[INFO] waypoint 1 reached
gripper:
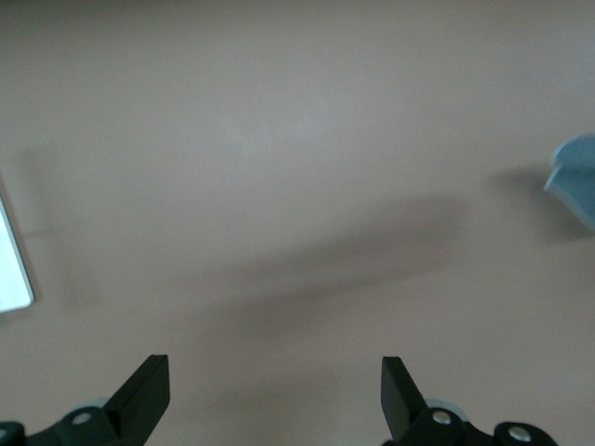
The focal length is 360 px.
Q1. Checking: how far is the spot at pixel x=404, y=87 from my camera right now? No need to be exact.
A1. Approx. 53cm

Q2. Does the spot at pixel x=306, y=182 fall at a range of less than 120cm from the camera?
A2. Yep

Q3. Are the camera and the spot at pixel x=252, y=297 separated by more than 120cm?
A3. Nope

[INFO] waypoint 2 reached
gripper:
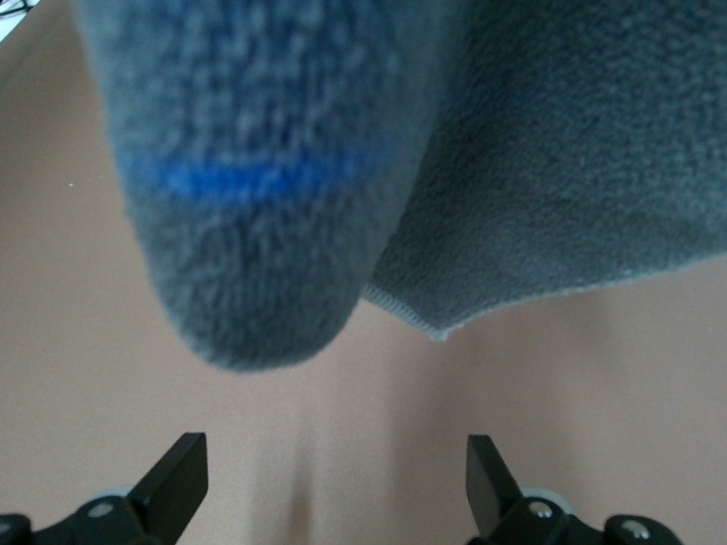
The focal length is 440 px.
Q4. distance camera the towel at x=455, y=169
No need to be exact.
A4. Approx. 12cm

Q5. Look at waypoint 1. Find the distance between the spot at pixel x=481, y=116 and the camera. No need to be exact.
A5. Approx. 54cm

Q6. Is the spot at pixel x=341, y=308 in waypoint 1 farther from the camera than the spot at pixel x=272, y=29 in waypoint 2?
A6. Yep

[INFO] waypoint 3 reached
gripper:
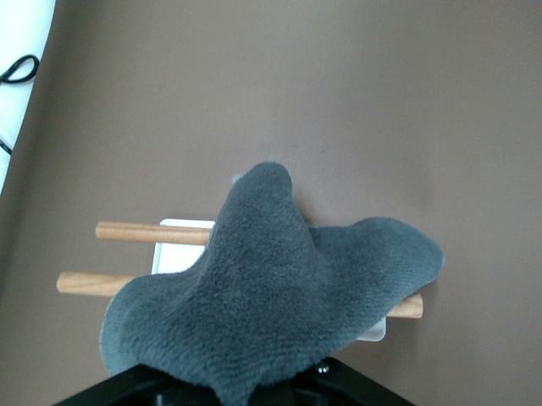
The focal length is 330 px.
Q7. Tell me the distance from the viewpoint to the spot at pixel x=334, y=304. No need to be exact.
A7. Approx. 12cm

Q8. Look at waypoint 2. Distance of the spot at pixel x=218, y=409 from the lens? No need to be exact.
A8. Approx. 26cm

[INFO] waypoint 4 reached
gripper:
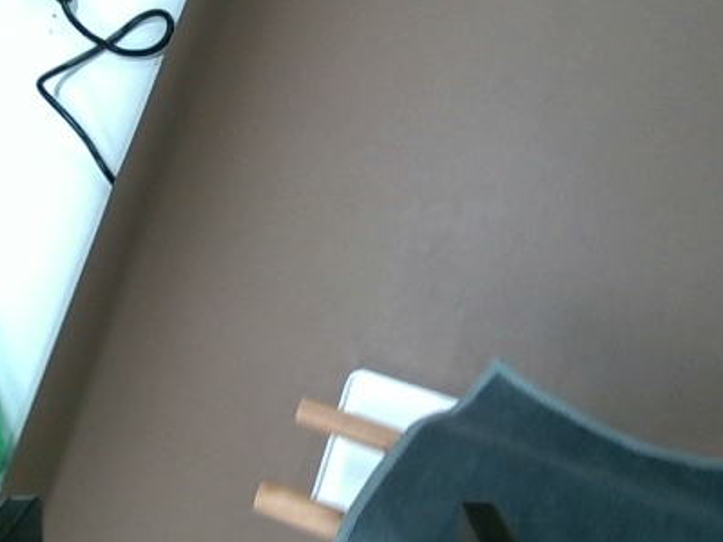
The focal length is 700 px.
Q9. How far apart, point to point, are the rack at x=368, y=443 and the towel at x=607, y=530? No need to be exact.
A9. Approx. 11cm

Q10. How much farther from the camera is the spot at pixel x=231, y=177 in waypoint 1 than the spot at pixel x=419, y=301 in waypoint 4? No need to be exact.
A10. 7cm

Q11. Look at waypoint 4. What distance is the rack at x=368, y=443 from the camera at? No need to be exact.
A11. Approx. 36cm

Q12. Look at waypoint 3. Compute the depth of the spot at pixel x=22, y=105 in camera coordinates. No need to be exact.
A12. Approx. 44cm

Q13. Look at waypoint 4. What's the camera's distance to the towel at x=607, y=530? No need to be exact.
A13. Approx. 33cm

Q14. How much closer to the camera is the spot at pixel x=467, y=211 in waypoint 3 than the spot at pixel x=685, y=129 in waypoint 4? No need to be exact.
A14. 13cm

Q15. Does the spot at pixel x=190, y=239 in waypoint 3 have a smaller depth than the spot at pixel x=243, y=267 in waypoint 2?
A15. Nope

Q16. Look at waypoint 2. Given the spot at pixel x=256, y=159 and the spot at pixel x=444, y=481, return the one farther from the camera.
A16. The spot at pixel x=444, y=481

